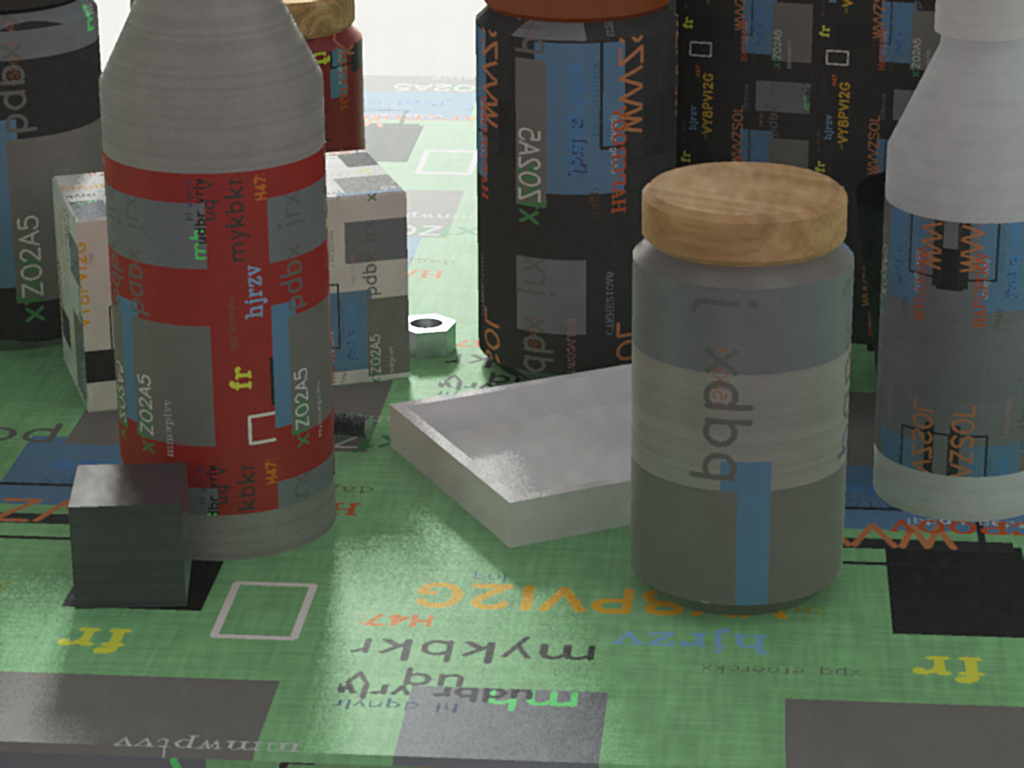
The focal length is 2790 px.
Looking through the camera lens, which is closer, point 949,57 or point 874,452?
point 949,57

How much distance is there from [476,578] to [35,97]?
0.277m

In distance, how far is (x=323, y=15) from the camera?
1.111 m

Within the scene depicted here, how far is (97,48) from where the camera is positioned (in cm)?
101.9

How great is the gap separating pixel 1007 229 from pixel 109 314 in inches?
12.25

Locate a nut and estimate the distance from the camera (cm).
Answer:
(431, 336), 101.6 cm

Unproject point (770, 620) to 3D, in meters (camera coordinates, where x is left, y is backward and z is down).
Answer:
(-0.075, -0.806, 0.068)

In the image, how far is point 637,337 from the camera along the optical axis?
79.8 cm

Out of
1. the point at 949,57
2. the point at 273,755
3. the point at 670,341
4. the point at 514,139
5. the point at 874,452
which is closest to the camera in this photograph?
the point at 273,755

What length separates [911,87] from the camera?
0.992 metres

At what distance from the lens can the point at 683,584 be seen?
0.805 m

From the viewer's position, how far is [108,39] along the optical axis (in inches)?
136.21

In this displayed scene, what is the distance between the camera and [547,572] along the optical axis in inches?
33.03

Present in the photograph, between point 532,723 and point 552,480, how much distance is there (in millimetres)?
165

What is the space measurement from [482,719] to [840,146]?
1.106 feet

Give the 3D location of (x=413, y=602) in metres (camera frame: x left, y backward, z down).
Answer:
(0.029, -0.819, 0.064)

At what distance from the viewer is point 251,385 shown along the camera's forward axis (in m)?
0.831

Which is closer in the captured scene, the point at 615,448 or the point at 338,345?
the point at 615,448
